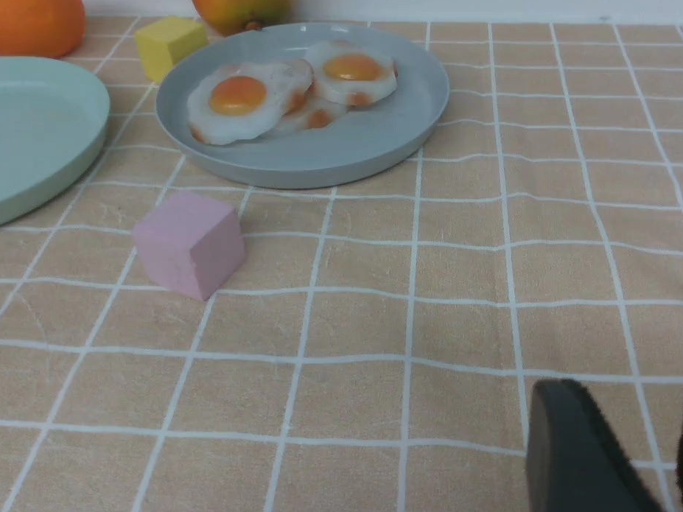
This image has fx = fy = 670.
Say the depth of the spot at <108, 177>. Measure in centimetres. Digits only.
39.8
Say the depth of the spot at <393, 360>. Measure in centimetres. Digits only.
28.8
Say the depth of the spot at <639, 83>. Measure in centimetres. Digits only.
45.1
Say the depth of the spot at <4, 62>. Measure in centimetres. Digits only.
47.6
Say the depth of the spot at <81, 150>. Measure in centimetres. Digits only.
38.4
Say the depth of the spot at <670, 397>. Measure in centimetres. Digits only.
26.6
